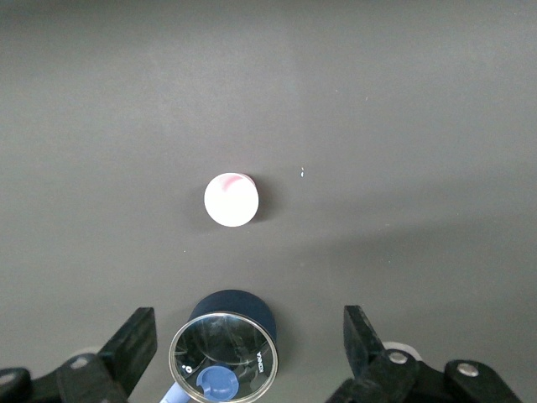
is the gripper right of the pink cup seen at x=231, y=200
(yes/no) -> yes
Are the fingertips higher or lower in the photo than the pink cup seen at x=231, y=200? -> The fingertips are lower in the photo.
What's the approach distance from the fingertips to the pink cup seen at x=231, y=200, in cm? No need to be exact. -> Close to 31 cm.
